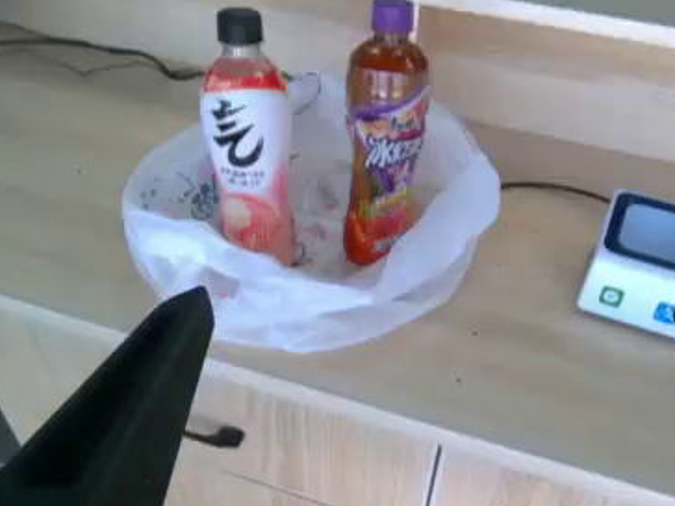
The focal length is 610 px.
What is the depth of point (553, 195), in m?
0.637
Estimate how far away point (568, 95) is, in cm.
72.6
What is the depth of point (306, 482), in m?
0.536
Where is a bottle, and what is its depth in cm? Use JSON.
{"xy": [388, 62], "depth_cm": 41.9}
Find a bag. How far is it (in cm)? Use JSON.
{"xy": [321, 304], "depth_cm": 41.9}
